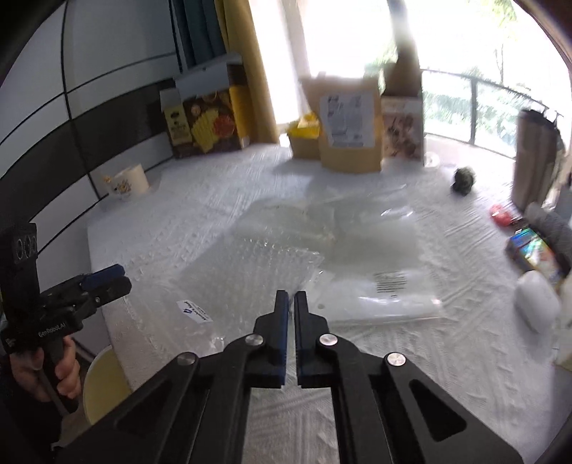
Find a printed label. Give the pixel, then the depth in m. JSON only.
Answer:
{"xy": [385, 293], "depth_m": 0.166}

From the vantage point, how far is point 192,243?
0.28 m

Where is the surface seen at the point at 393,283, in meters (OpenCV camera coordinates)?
(0.090, 0.039, 0.172)

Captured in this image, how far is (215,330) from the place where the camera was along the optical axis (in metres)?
0.17

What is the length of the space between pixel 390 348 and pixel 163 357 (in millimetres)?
182

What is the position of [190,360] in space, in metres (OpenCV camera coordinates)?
(-0.036, 0.044, 0.064)

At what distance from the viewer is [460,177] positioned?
0.829 ft

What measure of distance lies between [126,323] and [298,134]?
0.47 metres

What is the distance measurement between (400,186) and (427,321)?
0.782ft

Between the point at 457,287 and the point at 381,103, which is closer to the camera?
the point at 457,287

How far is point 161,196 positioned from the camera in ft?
1.50

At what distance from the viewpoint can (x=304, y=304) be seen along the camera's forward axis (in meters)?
0.11

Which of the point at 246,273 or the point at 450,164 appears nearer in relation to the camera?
the point at 246,273

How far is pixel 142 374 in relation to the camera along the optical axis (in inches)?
5.13

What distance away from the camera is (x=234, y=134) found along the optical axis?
24.49 inches

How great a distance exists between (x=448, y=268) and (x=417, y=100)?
1.027 feet

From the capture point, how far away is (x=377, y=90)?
27.6 cm

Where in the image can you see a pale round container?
[104,386]

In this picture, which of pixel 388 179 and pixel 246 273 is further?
pixel 388 179
